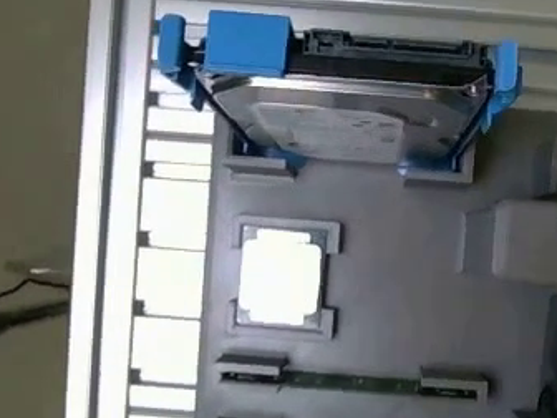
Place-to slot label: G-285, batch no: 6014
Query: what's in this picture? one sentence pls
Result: A hard drive with blue brackets, a square chip and a thin green circuit board sit in grey holders on a grey surface, with a metal frame alongside.
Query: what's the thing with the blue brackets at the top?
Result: It's a hard drive.
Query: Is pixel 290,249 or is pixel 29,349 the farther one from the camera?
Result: pixel 29,349
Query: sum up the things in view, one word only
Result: Electronics
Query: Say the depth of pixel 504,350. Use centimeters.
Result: 34.2
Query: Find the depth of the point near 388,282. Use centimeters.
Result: 35.4
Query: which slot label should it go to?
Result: It should go to slot G-285.
